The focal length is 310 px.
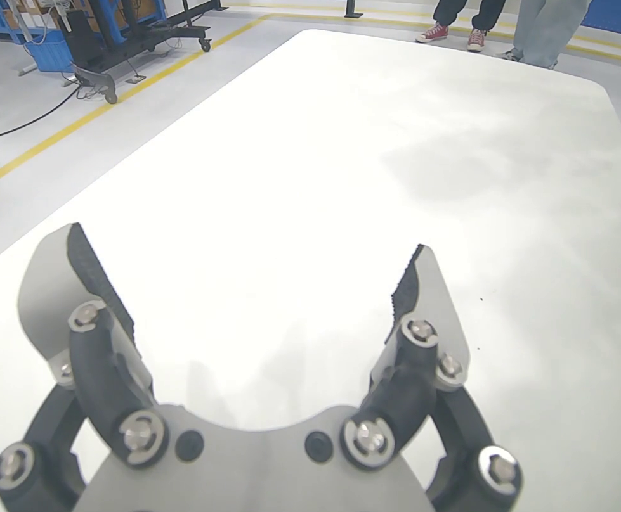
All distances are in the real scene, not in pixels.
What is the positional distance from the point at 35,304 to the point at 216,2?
13.753 ft

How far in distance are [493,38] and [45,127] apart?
10.652 ft

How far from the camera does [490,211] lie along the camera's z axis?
0.337 meters

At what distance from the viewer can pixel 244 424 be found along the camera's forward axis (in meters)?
0.198

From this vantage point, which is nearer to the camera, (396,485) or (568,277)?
(396,485)

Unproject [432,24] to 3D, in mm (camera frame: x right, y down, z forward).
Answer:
(1043, -1951, 2532)

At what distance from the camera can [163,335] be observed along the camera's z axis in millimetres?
225

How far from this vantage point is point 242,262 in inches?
10.76

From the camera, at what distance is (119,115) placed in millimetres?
1572

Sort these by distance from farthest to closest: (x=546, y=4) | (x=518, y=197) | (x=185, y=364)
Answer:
(x=546, y=4)
(x=518, y=197)
(x=185, y=364)

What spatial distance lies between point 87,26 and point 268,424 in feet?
8.300

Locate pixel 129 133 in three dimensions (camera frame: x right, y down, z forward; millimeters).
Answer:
(-963, -659, 1450)

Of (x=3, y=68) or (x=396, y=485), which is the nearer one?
(x=396, y=485)

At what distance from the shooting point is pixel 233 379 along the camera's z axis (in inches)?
8.41

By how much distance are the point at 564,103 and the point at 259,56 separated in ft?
7.274

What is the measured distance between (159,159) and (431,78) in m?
0.471

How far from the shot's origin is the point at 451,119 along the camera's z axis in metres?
0.449

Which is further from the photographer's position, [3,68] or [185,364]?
[3,68]

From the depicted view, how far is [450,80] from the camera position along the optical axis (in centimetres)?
52.9

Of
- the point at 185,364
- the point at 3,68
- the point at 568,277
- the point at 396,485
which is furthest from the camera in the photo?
the point at 3,68

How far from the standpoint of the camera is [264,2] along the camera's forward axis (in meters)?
2.892

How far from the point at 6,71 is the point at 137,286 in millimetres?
3562

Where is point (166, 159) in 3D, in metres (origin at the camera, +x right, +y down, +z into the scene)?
(-0.182, -0.123, 0.355)
